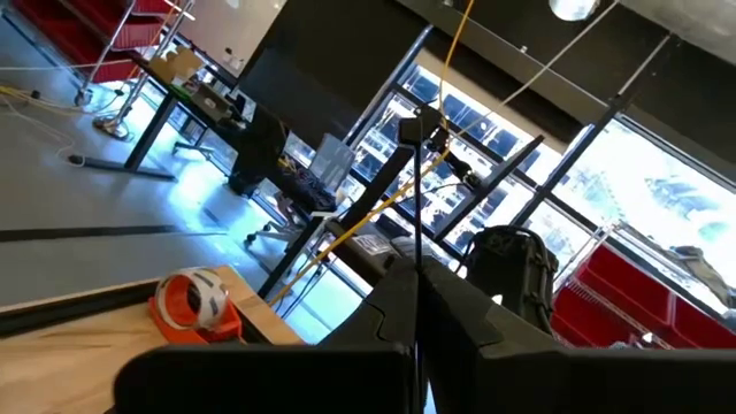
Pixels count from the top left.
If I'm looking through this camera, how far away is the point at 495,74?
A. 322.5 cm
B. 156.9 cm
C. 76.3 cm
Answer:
A
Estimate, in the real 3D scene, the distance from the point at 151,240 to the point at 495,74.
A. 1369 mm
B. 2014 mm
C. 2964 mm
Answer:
C
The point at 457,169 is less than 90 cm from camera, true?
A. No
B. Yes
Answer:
A
